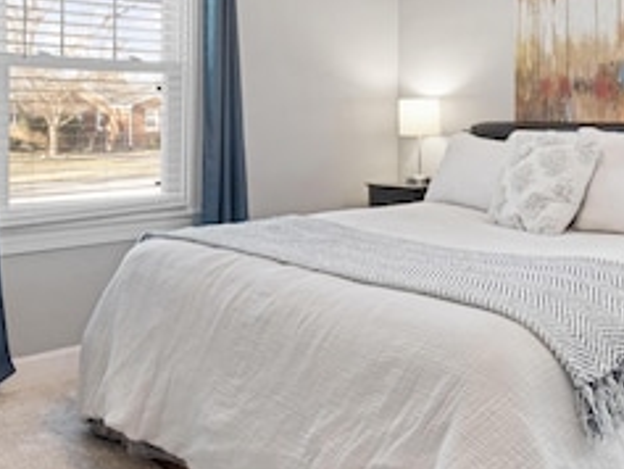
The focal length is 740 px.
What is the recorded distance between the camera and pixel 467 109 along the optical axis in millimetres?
4306

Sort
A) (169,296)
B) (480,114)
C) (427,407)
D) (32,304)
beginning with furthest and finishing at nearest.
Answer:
(480,114) > (32,304) > (169,296) > (427,407)

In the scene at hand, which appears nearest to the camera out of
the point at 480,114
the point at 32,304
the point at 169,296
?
the point at 169,296

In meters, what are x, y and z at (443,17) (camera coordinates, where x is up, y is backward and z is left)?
(1.32, -4.35, -0.79)

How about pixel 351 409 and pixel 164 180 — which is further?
pixel 164 180

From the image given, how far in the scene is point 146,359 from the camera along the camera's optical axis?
238 centimetres

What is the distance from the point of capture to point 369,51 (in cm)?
450

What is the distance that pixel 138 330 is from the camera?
95.6 inches

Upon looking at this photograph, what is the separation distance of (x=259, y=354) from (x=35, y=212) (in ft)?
5.65

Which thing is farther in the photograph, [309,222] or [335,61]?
[335,61]

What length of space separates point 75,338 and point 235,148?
1.17m

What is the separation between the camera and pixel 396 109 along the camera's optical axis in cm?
473

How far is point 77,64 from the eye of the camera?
329cm

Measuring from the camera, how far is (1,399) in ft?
10.3

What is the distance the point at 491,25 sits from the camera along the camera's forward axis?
13.5 feet

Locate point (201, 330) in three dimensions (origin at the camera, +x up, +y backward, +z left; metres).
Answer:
(-0.26, -2.17, 0.32)

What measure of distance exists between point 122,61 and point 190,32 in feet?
1.31

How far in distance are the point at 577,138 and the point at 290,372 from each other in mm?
1850

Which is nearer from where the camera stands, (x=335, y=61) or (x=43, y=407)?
(x=43, y=407)

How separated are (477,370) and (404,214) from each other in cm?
171

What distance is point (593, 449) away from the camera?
5.13 feet

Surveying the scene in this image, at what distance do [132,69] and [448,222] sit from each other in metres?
1.66

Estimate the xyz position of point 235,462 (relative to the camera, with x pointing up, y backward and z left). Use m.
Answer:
(-0.57, -2.02, 0.20)
